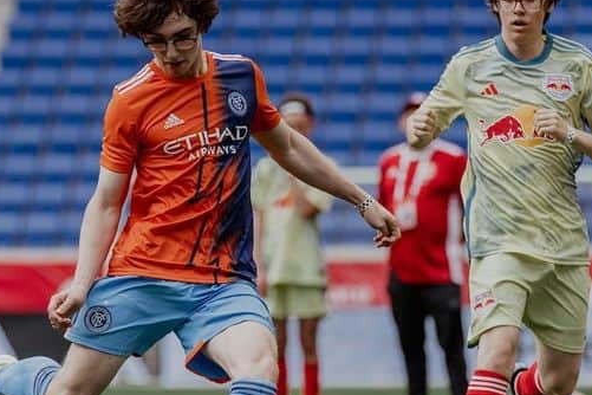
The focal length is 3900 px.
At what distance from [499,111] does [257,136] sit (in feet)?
4.73

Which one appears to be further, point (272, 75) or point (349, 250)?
point (272, 75)

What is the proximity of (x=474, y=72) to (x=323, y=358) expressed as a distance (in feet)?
72.9

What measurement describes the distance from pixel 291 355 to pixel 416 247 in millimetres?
10862

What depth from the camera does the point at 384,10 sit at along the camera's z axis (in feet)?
165

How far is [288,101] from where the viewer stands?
25.7 metres

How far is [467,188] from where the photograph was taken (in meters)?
15.2

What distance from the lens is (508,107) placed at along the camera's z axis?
1473 cm

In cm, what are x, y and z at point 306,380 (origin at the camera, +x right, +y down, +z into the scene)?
(7, 121, 2592)

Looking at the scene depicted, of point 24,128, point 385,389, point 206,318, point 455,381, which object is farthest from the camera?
point 24,128

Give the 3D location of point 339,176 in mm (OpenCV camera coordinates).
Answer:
(155, -73, 13854)

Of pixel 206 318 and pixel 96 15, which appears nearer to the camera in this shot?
pixel 206 318

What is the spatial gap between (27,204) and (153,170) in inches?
1285

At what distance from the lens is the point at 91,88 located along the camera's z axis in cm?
4912

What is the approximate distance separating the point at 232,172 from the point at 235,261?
0.32 metres

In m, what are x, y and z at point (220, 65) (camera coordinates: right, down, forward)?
(-0.26, -0.45, 13.27)

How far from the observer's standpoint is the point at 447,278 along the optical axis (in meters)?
25.9

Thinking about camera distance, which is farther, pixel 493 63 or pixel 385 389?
pixel 385 389

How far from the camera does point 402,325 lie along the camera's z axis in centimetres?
2633

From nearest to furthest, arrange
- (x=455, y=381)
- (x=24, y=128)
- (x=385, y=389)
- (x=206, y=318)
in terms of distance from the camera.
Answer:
(x=206, y=318), (x=455, y=381), (x=385, y=389), (x=24, y=128)

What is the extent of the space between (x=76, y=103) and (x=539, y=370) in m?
33.3

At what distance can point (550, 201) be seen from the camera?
48.4 feet

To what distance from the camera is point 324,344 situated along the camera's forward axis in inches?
1460
